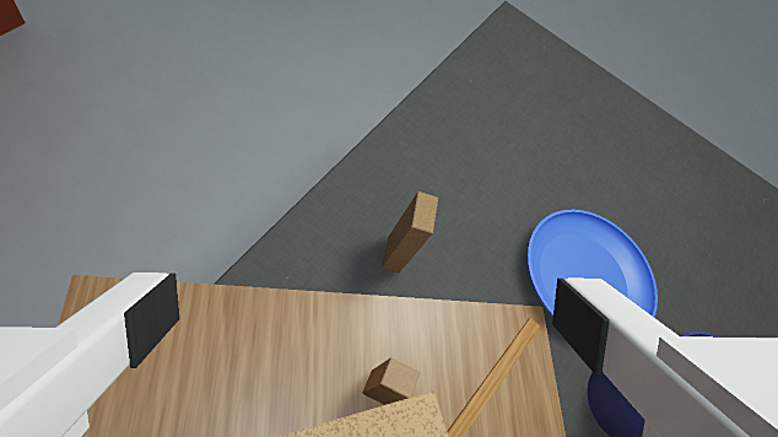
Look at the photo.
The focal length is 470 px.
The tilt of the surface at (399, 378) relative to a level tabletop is 0°.
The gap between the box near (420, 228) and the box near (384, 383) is 9.2 centimetres.
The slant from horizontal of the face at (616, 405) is 86°.
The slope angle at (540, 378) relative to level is 0°.
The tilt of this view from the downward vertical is 31°.
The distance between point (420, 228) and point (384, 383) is 11.5 centimetres.
